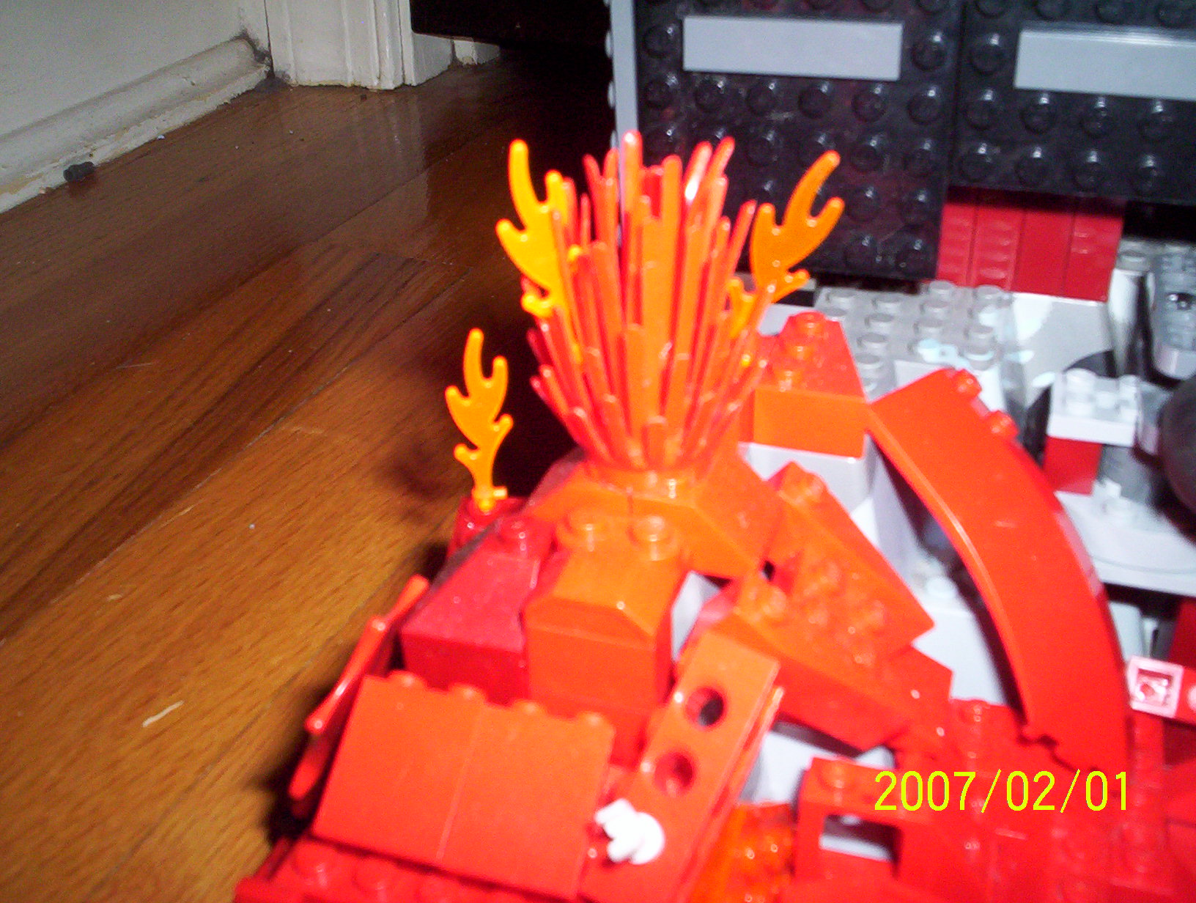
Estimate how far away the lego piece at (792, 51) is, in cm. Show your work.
Edges: (682, 41), (901, 52)
Actual size ≈ 3.2 cm
Size in pixels = √((901 − 682)² + (52 − 41)²) = 219 px
Focal length ≈ 1320 px
Distance from the camera = focal length × actual size ÷ size in pixels = 1320 × 3.2 ÷ 219 = 19.3 cm
